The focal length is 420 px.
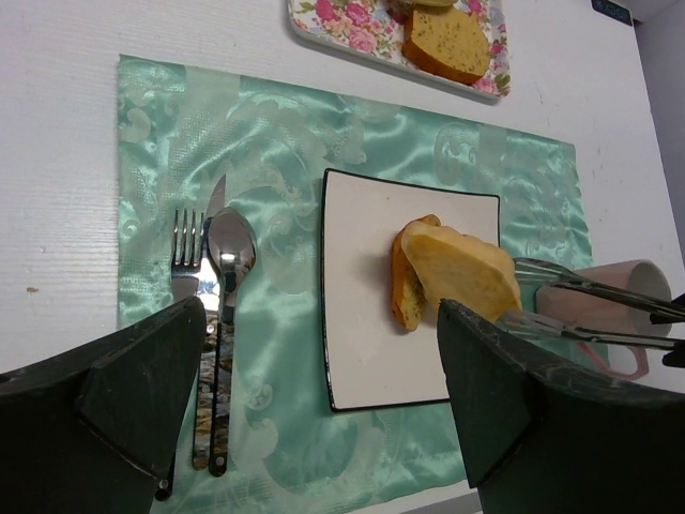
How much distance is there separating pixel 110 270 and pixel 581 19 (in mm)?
763

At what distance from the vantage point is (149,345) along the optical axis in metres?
0.10

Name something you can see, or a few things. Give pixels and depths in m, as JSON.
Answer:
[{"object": "spoon", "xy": [230, 257], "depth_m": 0.346}, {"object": "fork", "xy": [187, 241], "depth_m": 0.336}, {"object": "top slice", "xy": [460, 273], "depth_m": 0.353}]

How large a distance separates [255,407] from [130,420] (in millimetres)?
257

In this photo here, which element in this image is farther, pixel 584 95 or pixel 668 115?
pixel 668 115

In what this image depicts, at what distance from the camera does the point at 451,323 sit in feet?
0.43

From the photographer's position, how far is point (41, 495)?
70 mm

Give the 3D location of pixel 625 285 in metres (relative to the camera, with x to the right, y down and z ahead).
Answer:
(0.283, 0.024, 0.404)

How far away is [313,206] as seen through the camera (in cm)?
38.9

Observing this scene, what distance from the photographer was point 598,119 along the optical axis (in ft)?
2.06

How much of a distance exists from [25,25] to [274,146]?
20.6cm

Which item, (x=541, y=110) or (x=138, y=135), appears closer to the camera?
(x=138, y=135)

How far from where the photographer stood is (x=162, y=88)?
34.4cm

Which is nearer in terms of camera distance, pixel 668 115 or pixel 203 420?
pixel 203 420

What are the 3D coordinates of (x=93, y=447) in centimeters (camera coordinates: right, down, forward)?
(-4.7, 3.6, 8.0)

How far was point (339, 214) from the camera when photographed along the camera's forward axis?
38.6cm

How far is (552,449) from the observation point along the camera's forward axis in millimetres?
72

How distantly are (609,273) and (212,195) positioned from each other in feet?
1.28
